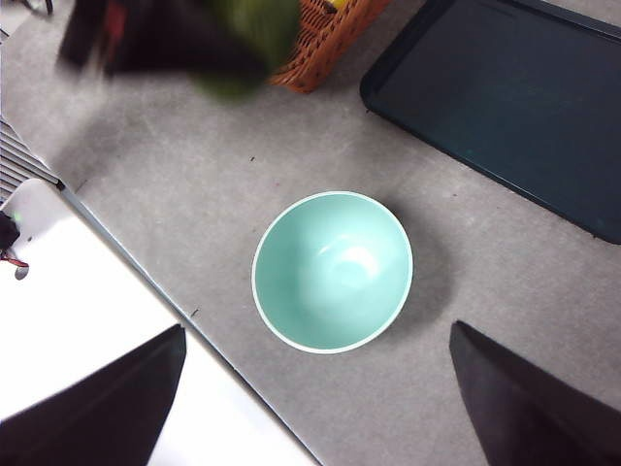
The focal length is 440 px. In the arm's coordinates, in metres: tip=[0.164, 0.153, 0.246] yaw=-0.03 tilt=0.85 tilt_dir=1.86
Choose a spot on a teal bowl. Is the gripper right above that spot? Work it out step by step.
Teal bowl: at (333, 267)
Spot straight below the gripper: (422, 395)
Offset right in the picture ≈ -0.063 m
Offset up in the picture ≈ 0.100 m
Picture right, in the arm's axes = (cos(yaw), sin(yaw)) = (cos(-0.03), sin(-0.03)) = (1.000, -0.030)
Picture up, in the arm's axes = (-sin(yaw), cos(yaw)) = (0.030, 1.000)
Move = offset right × picture right + offset up × picture up = -0.063 × (1.000, -0.030) + 0.100 × (0.030, 1.000) = (-0.060, 0.102) m
New position = tip + move = (0.164, 0.153) + (-0.060, 0.102) = (0.104, 0.255) m
Length of the move = √((-0.060)² + 0.102²) = 0.118 m
Lined up (within 0.02 m)? 0.118 ≥ 0.02, so no
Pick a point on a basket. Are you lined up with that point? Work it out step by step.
Basket: at (326, 34)
Spot straight below the gripper: (422, 395)
Offset right in the picture ≈ -0.046 m
Offset up in the picture ≈ 0.287 m
Picture right, in the arm's axes = (cos(yaw), sin(yaw)) = (cos(-0.03), sin(-0.03)) = (1.000, -0.030)
Picture up, in the arm's axes = (-sin(yaw), cos(yaw)) = (0.030, 1.000)
Move = offset right × picture right + offset up × picture up = -0.046 × (1.000, -0.030) + 0.287 × (0.030, 1.000) = (-0.037, 0.288) m
New position = tip + move = (0.164, 0.153) + (-0.037, 0.288) = (0.127, 0.441) m
Length of the move = √((-0.037)² + 0.288²) = 0.290 m
Lined up (within 0.02 m)? 0.290 ≥ 0.02, so no
